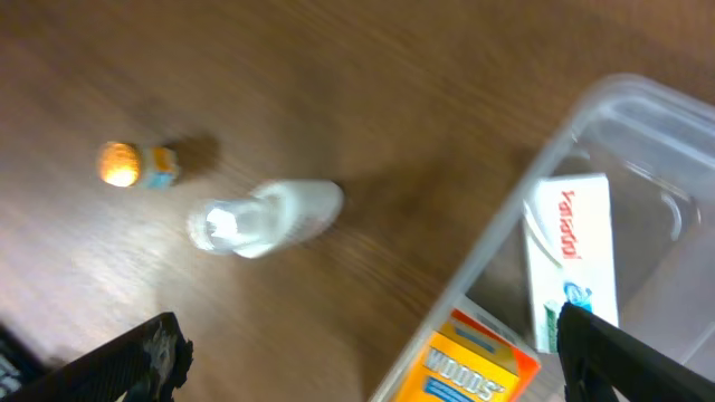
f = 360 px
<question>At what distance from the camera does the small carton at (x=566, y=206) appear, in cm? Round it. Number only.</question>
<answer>24</answer>
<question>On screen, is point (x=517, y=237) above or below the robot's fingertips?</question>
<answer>above</answer>
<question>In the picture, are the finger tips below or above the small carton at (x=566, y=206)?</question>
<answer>below</answer>
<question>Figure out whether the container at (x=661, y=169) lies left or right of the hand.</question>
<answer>right</answer>
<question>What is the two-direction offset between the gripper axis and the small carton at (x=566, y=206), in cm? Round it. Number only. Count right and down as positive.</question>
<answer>14, 3</answer>
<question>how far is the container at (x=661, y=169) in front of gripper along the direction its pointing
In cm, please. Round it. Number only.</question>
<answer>17</answer>
